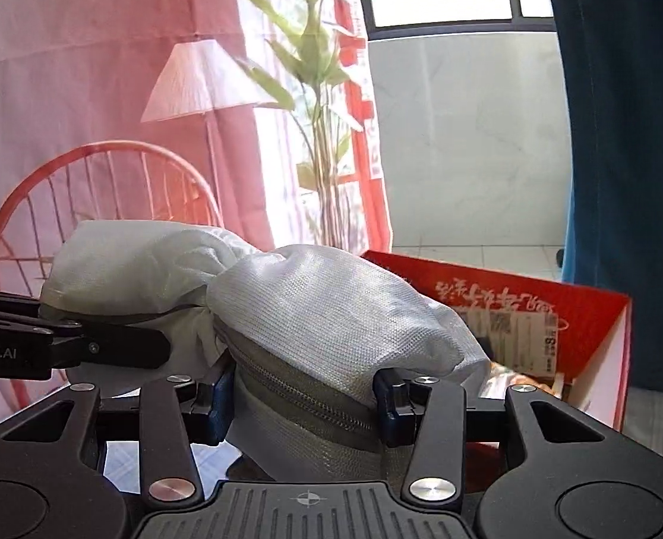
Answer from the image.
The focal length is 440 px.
1. Is the red box located at x=532, y=316 nearer to the point the photo was taken from than pixel x=417, y=144?
Yes.
2. I want to know how far pixel x=119, y=10 is from the camera.
50.5 cm.
3. Give me the direct distance from pixel x=652, y=81 to the red box located at x=532, y=316.
26.6 cm.
4. What is the distance between the camera and pixel x=526, y=93?
172.4 cm.
